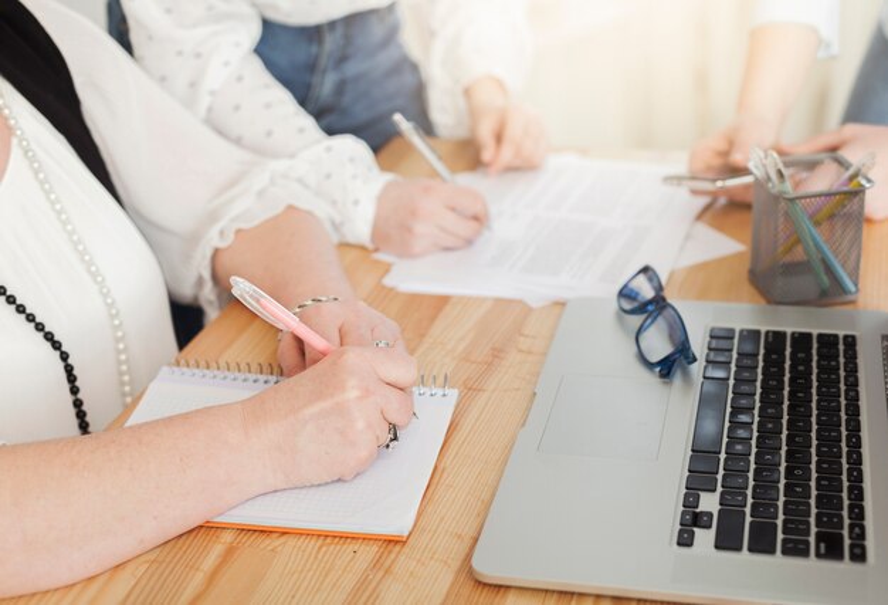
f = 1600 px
the eyeglasses seen at (656, 324) depth value: 137 cm
